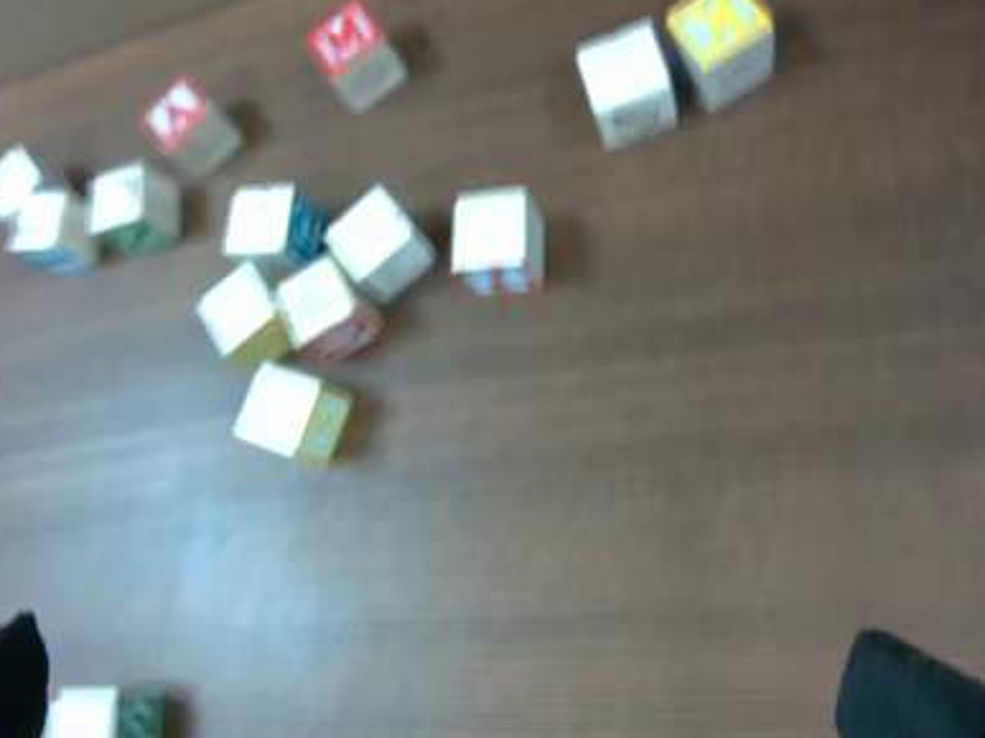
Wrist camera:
If the gripper moves 60 centimeters straight forward, do its fingertips overshoot the position level with the lettered cube seen at (719, 21)?
Answer:
yes
is the cream cube seen at (380, 245) left or right of the plain-faced cube seen at (617, 59) in this picture?
Answer:
left
Horizontally in the photo, is the path from the lettered cube seen at (719, 21) to the cream cube seen at (380, 245) to the right or to the left?
Answer:
left
Based on this camera view, which vertical direction (down or up) increases the gripper's clearance from the lettered cube seen at (719, 21)?
Answer:
down
Assuming the lettered cube seen at (719, 21) stays put, should the cream cube seen at (380, 245) be carried down or up in the picture to reach it?
Answer:
up
